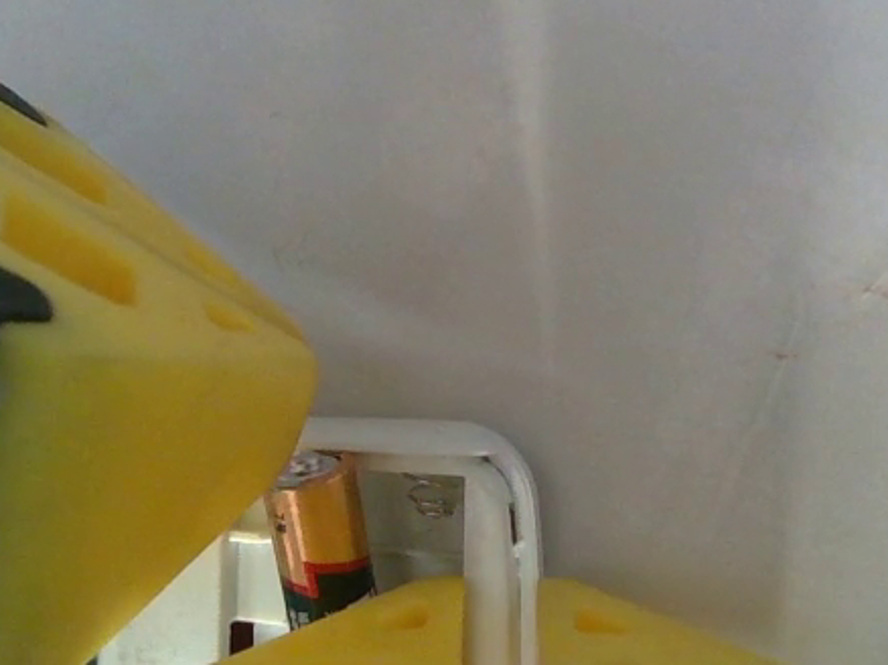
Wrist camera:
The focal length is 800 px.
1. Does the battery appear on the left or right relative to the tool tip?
Left.
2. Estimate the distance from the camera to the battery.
Around 3 in.
